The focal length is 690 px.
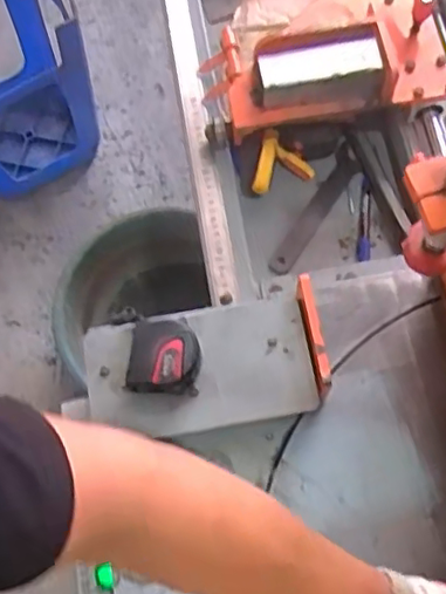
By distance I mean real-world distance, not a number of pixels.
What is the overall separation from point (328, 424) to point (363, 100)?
354 millimetres

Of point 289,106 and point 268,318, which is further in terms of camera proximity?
point 289,106

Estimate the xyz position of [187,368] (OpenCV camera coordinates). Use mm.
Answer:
(-30, 61, 597)

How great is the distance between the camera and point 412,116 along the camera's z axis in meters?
0.784

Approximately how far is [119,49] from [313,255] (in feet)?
3.332

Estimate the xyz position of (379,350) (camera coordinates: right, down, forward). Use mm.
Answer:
(149, 51, 659)

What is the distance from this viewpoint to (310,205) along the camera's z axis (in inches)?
32.91

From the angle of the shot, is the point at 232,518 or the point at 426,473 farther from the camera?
the point at 426,473

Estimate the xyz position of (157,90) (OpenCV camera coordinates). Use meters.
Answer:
(-0.149, -0.470, 1.579)

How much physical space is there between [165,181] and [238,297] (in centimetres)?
79.0

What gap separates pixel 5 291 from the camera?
4.768ft

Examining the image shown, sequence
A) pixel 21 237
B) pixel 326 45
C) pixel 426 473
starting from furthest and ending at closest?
pixel 21 237, pixel 326 45, pixel 426 473

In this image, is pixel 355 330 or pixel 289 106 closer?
pixel 355 330

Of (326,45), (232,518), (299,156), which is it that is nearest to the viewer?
(232,518)

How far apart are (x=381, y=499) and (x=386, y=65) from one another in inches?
17.28

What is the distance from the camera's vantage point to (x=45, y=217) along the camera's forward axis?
1451 millimetres

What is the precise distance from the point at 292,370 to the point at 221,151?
0.299 meters

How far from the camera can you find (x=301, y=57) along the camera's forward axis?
725 mm

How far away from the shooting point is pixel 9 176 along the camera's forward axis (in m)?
1.447

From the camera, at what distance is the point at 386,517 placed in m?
0.602

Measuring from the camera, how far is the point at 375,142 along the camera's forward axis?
0.839 m

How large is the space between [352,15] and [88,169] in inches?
34.15

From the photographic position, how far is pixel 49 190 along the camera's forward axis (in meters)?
1.480
